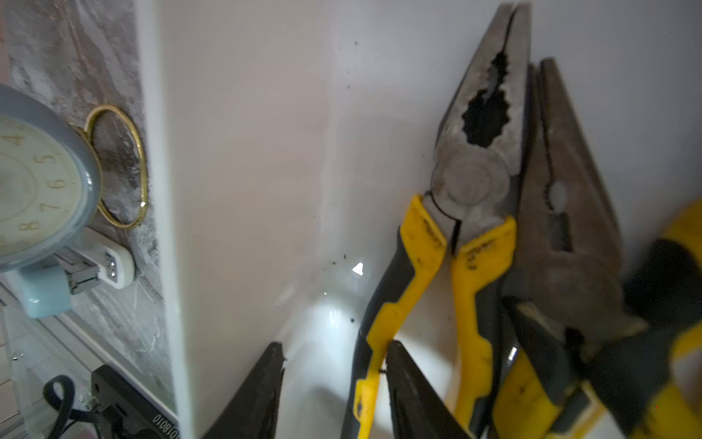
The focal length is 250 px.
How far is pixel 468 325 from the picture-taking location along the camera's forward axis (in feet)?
0.267

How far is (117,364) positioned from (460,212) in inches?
11.96

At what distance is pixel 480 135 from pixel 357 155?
1.75 inches

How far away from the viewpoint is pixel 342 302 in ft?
0.390

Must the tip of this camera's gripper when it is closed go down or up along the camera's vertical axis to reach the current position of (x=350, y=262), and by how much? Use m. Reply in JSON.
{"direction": "up", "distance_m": 0.031}

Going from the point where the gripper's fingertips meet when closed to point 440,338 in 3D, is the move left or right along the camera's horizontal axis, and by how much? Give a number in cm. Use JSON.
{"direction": "right", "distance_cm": 4.2}

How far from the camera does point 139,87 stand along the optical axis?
0.139 meters

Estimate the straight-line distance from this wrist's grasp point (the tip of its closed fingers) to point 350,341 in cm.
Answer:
2.8

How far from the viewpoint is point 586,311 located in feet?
0.208

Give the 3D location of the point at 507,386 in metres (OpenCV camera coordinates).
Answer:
(0.056, 0.052, 0.080)

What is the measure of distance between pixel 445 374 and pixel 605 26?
12.1 cm

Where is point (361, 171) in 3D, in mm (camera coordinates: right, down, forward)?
(10, -17, 101)

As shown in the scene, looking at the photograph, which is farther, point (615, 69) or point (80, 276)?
point (80, 276)

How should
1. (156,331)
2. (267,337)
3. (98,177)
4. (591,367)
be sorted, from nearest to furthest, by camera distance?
(591,367) < (267,337) < (98,177) < (156,331)

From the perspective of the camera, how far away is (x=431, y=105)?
0.087 meters

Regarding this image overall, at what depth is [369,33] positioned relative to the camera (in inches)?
3.51

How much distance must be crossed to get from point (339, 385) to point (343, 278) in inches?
2.30

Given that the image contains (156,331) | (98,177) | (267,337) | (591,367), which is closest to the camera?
(591,367)

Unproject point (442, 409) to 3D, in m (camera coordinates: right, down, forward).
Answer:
(0.027, 0.047, 0.064)

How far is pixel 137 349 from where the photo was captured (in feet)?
0.664

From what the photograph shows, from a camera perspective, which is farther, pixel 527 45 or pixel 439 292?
pixel 439 292

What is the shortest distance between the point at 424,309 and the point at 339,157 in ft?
0.228

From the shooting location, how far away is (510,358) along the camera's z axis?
0.085 metres

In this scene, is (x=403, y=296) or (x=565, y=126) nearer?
(x=565, y=126)

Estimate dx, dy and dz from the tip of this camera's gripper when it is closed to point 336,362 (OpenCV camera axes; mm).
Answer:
(-1, 20, 33)

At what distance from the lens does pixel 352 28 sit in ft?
0.299

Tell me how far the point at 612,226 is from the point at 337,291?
95mm
